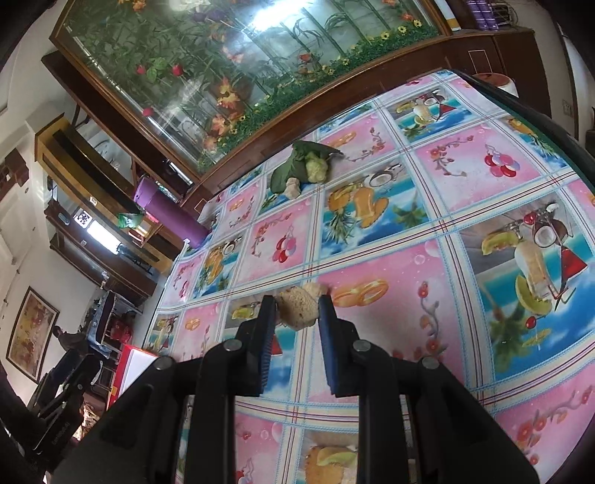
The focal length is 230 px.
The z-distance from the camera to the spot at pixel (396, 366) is 69 millimetres.
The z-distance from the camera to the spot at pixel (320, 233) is 276 millimetres.
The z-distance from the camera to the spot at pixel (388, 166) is 269 millimetres.
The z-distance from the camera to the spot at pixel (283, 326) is 225 millimetres.
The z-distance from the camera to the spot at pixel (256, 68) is 932 millimetres.
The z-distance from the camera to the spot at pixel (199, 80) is 963 millimetres.
